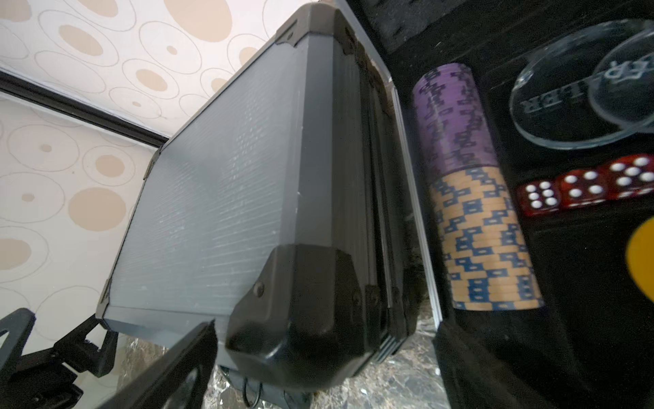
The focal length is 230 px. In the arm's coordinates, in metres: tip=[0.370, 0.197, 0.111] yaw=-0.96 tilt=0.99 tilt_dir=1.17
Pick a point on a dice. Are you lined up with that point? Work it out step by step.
Dice: at (582, 183)
Where the gripper would land if lowered vertically: (326, 333)
Gap right in the image ≈ 0.099 m
Gap up in the image ≈ 0.063 m
Image right, in the arm's axes = (cos(yaw), sin(yaw)) = (cos(-0.96), sin(-0.96)) = (0.574, -0.819)
Image up, in the arm's axes = (-sin(yaw), cos(yaw)) = (0.819, 0.574)
Move = gap right * image right + gap up * image up = 0.099 * (0.574, -0.819) + 0.063 * (0.819, 0.574) = (0.108, -0.045) m
Target = tip + move = (0.370, 0.197) + (0.108, -0.045) = (0.478, 0.152) m
Distance to move = sqrt(0.108^2 + (-0.045)^2) = 0.117 m
Lined up (within 0.02 m)? 0.117 >= 0.02, so no
